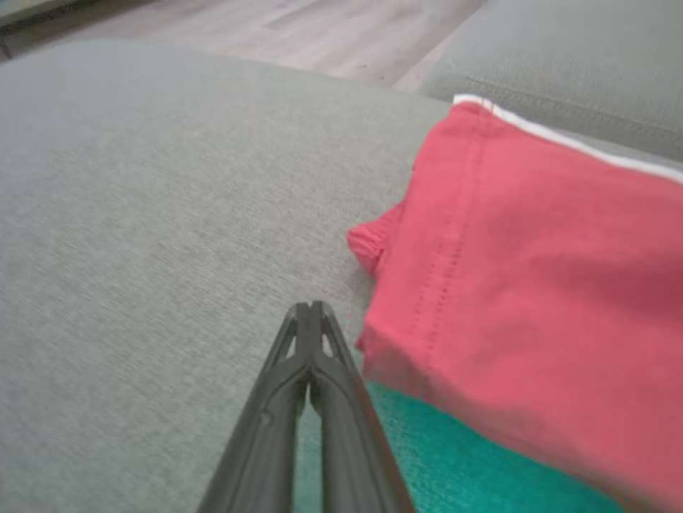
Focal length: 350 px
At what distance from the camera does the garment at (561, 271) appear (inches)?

Roughly 4.2 in

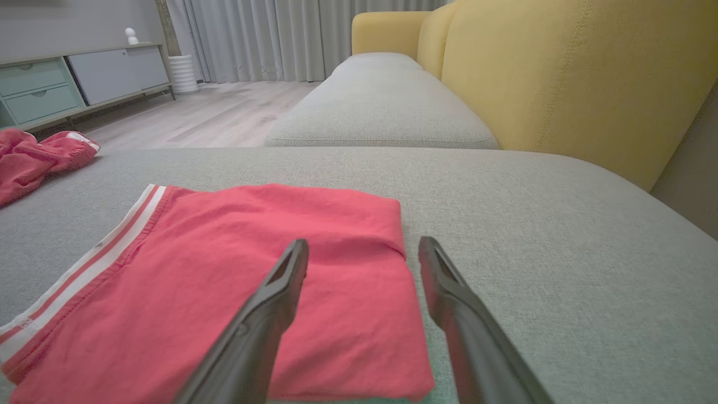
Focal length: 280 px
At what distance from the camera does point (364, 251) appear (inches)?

Roughly 7.6 in

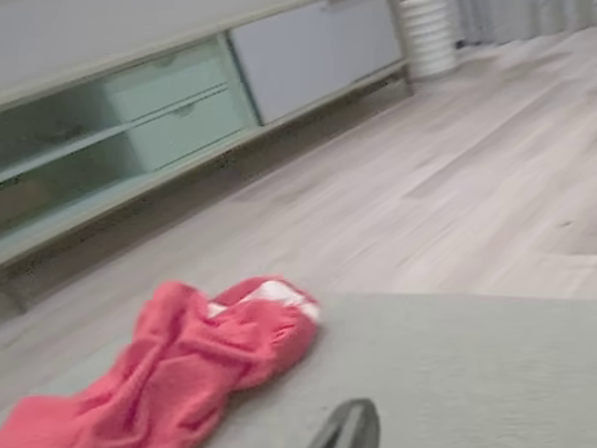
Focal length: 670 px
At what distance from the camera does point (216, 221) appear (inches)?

Roughly 91.7 in

